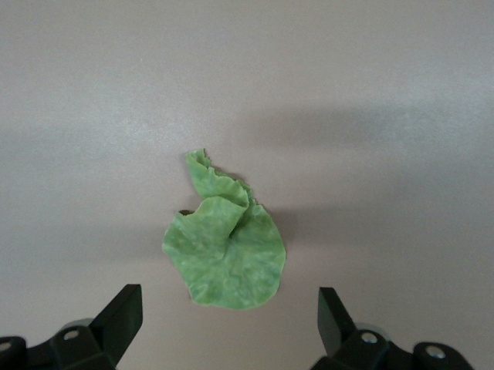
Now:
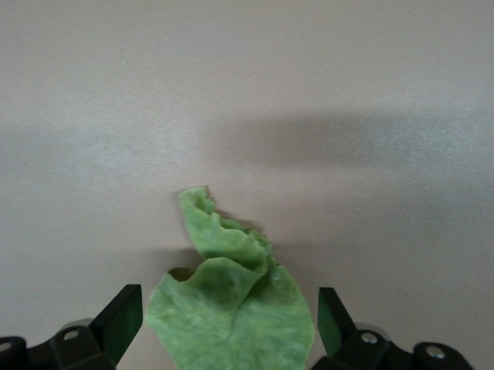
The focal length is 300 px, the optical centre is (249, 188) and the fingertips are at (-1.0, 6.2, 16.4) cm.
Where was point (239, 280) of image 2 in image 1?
[229, 213]
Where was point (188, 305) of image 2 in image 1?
[193, 235]
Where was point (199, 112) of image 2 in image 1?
[198, 95]
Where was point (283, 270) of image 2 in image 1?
[261, 208]
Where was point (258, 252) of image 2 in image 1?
[243, 194]
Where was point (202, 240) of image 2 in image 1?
[202, 187]
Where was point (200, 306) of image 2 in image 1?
[202, 235]
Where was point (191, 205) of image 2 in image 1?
[193, 160]
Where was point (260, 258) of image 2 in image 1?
[244, 198]
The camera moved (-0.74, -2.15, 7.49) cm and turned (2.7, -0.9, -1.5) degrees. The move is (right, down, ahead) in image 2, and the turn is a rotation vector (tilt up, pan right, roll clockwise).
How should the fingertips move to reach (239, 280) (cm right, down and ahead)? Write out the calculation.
Same point in image 1: (229, 213)
Lens distortion: small
Corrected for the turn = (229, 213) rotated by (-2.7, 0.9, 1.5) degrees = (233, 227)
Parallax in y = 227 - 280 = -53 px
Pixels from centre = 227 - 188 = 39 px
Depth = (focal length · move down - pixels from centre · move ahead) / parallax = (300 · (-2.15) - 39 · 7.49) / (-53) = (-645 - 292.11) / (-53) = -937.11 / (-53) = 17.7 cm
Right of the camera = (x - centre x) · depth / focal length = (239 - 249) · 17.7 / 300 = -0.6 cm
Down from the camera = (y - centre y) · depth / focal length = (280 - 188) · 17.7 / 300 = 5.4 cm
From the fingertips = (right, down, depth) - fingertips = (-0.6, 5.4, 17.7) - (-1.0, 6.2, 16.4) = (0.4, -0.8, 1.3) cm
If I closed now, would that point be between the fingertips? maybe
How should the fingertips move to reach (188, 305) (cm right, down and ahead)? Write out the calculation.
Same point in image 1: (193, 235)
Lens distortion: small
Corrected for the turn = (193, 235) rotated by (-2.7, 0.9, 1.5) degrees = (196, 248)
Parallax in y = 248 - 305 = -57 px
Pixels from centre = 248 - 188 = 60 px
Depth = (focal length · move down - pixels from centre · move ahead) / parallax = (300 · (-2.15) - 60 · 7.49) / (-57) = (-645 - 449.4) / (-57) = -1094.4 / (-57) = 19.2 cm
Right of the camera = (x - centre x) · depth / focal length = (188 - 249) · 19.2 / 300 = -3.9 cm
Down from the camera = (y - centre y) · depth / focal length = (305 - 188) · 19.2 / 300 = 7.5 cm
From the fingertips = (right, down, depth) - fingertips = (-3.9, 7.5, 19.2) - (-1.0, 6.2, 16.4) = (-2.9, 1.3, 2.8) cm
If I closed now, would that point be between the fingertips? no
